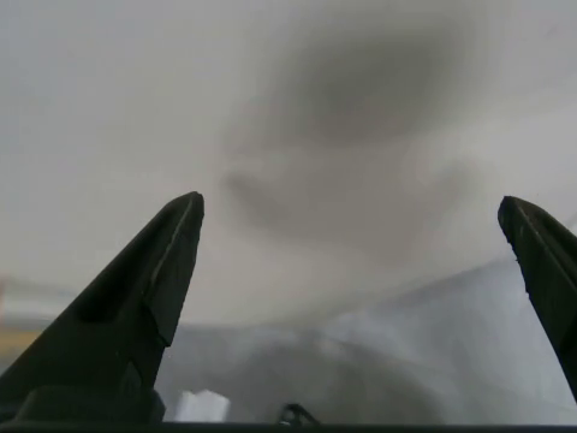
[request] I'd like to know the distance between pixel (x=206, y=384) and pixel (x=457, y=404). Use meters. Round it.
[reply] I'd say 0.47 m.
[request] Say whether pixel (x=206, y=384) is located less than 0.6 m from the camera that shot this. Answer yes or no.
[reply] No
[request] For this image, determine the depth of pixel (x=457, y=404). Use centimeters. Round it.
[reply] That's 60 cm.
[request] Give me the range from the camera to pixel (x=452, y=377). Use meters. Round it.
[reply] It's 0.61 m away.
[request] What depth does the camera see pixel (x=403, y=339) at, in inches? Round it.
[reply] 26 in.
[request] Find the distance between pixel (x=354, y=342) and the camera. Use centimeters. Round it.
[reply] It's 70 cm away.
